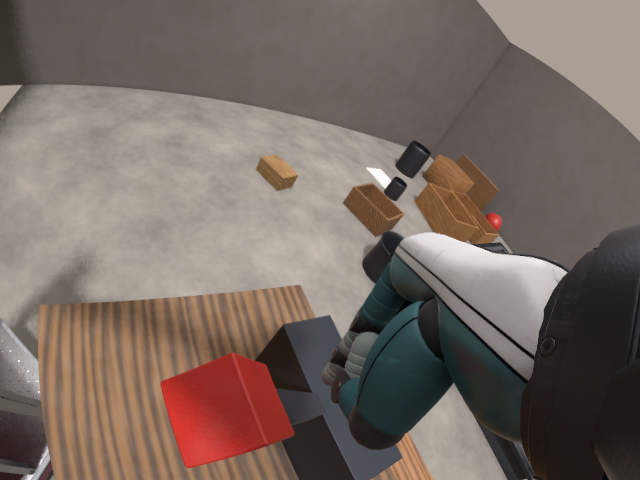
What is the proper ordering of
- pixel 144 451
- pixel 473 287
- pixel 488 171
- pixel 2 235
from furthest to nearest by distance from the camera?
pixel 488 171, pixel 2 235, pixel 144 451, pixel 473 287

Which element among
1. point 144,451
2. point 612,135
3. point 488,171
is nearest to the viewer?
point 144,451

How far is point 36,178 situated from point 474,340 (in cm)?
220.5

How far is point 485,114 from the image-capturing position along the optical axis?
4367 millimetres

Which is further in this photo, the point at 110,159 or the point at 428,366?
the point at 110,159

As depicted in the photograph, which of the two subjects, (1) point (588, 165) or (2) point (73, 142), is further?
(1) point (588, 165)

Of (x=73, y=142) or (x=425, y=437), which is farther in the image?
(x=73, y=142)

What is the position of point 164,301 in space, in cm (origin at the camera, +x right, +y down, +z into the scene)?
(-31.0, 12.3, 54.7)

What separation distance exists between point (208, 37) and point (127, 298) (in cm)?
255.5

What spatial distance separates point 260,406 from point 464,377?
0.372ft

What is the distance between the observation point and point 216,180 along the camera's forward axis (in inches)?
81.50

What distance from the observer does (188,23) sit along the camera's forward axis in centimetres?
218.7

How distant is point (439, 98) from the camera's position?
4.316 m

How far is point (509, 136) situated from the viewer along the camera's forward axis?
406.7cm

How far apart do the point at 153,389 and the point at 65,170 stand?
6.001ft

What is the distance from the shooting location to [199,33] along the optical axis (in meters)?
2.319

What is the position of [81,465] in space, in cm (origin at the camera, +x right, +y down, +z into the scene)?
(-36.4, 34.4, 27.0)

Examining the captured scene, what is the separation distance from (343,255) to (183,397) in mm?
2031

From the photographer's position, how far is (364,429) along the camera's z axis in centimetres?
9.2

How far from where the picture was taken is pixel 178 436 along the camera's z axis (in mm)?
126

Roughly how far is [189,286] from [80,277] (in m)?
0.568

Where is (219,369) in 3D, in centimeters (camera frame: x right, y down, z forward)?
(-5.2, 6.7, 14.3)

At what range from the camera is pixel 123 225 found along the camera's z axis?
4.746ft
